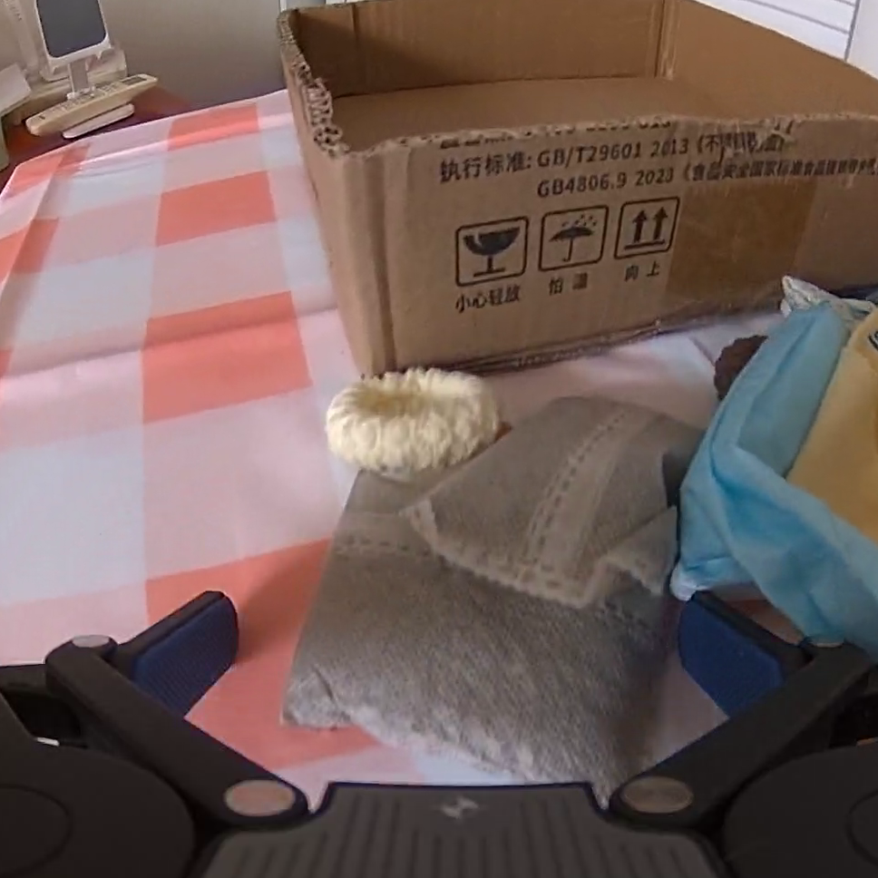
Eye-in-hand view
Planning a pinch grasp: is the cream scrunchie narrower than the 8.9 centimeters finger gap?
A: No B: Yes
B
